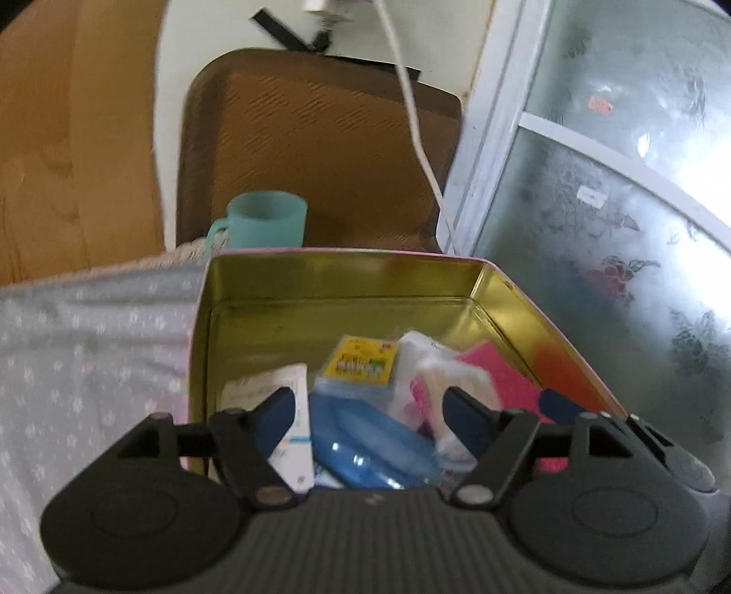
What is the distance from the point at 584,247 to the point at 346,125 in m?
0.309

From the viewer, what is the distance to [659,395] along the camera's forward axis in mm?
287

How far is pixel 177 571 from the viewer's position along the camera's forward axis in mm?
34

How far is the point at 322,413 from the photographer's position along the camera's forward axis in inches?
8.00

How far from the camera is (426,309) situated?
375mm

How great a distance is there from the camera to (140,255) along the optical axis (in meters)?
0.303

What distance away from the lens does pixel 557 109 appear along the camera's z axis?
0.324 meters

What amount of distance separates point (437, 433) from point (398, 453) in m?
0.029

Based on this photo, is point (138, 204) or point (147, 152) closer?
point (147, 152)

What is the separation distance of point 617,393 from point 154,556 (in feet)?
1.509

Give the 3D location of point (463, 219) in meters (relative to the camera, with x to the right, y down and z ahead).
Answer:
(0.135, -0.141, 0.486)

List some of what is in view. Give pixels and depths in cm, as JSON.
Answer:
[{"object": "blue pouch", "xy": [365, 448], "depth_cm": 18.9}, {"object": "open tin", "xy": [347, 274], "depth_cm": 32.9}]

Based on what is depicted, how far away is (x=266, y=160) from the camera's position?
0.995 feet

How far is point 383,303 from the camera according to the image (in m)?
0.363

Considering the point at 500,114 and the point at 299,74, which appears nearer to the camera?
the point at 299,74

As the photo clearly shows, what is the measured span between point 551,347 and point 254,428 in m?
0.286

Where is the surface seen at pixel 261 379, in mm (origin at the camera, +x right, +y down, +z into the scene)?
(-84, 50, 241)

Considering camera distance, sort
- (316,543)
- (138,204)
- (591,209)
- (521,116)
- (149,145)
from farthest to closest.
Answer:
(521,116)
(591,209)
(138,204)
(149,145)
(316,543)
